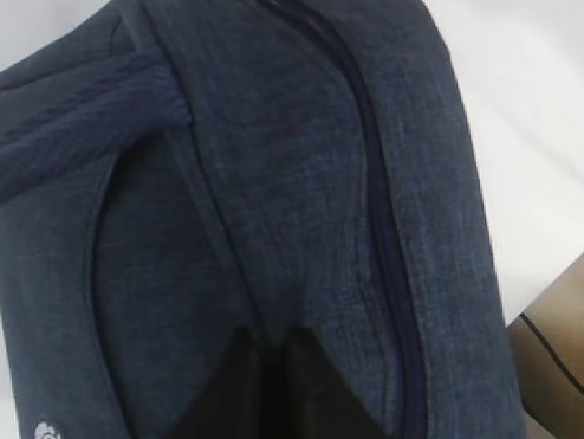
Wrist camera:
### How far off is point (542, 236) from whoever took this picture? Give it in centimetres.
46.4cm.

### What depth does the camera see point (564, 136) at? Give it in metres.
0.478m.

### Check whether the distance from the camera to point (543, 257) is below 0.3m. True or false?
False.

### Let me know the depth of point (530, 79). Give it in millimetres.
478mm.

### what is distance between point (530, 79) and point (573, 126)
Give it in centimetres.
5.1cm.

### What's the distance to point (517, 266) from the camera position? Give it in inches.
18.0in.

